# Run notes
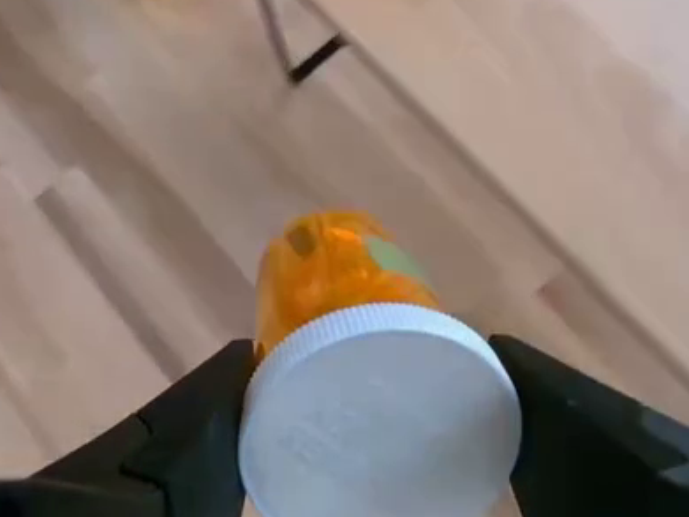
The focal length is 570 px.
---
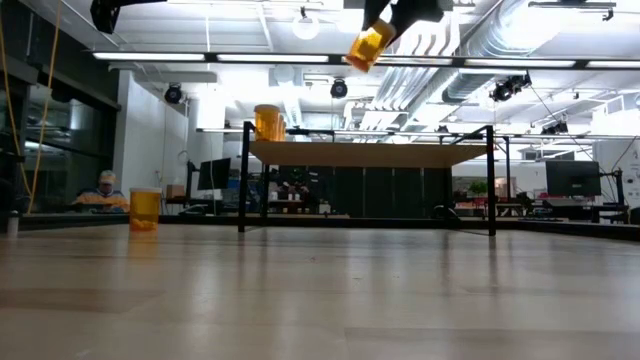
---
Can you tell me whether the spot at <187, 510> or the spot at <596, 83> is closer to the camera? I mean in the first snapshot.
The spot at <187, 510>
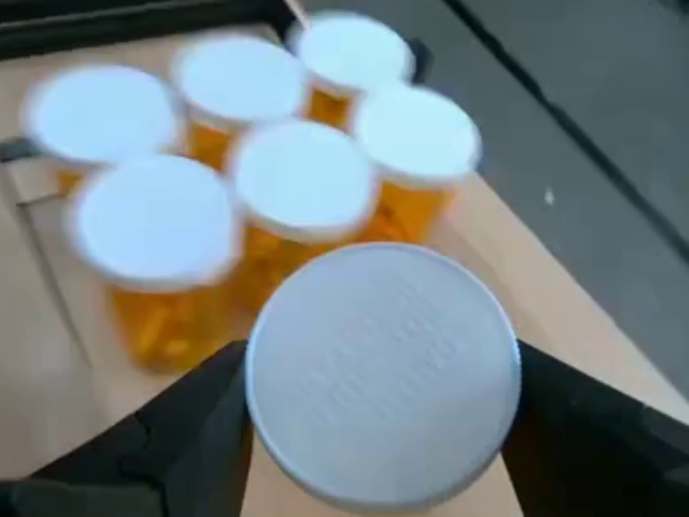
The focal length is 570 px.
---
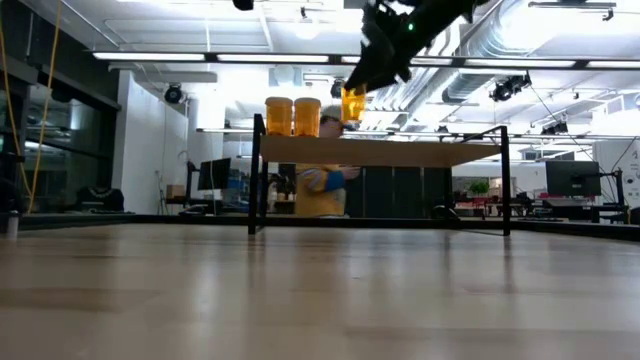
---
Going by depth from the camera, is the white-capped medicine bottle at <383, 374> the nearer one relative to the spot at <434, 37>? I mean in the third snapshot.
Yes
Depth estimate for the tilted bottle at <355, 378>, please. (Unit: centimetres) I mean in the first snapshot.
8.3 cm
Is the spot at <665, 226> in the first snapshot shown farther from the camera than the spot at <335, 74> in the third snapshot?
Yes
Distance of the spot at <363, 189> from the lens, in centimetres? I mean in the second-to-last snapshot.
17.4 cm
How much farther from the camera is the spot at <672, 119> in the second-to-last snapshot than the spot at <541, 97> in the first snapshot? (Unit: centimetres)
179.6 cm
